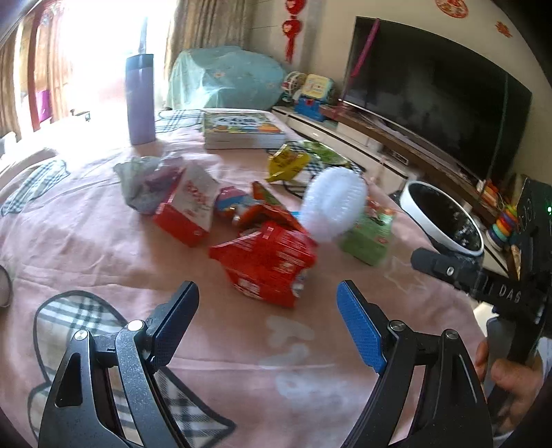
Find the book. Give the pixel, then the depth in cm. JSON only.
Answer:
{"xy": [242, 128], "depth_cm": 39.1}

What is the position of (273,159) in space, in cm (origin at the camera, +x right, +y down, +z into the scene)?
(1.0, -9.2, 28.4)

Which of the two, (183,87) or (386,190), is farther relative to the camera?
(183,87)

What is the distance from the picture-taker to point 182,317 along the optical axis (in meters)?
0.087

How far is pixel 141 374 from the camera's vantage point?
0.046 metres

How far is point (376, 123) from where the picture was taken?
108.7 cm

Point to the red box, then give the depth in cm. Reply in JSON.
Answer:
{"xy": [266, 262], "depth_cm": 15.4}

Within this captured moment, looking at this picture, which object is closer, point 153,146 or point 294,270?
point 294,270

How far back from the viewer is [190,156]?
0.331m

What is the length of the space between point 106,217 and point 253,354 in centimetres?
22.2

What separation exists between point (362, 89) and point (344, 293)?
151.7 centimetres

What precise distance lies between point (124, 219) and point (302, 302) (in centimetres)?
21.1

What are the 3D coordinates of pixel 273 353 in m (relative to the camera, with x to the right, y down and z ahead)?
(0.005, 0.092, 0.135)

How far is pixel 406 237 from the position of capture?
0.249m

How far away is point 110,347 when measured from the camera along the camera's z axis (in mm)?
57

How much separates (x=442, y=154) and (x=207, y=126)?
1.250 m

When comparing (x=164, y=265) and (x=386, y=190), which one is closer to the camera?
(x=164, y=265)

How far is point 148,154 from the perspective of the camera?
12.84 inches

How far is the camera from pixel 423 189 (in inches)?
14.06
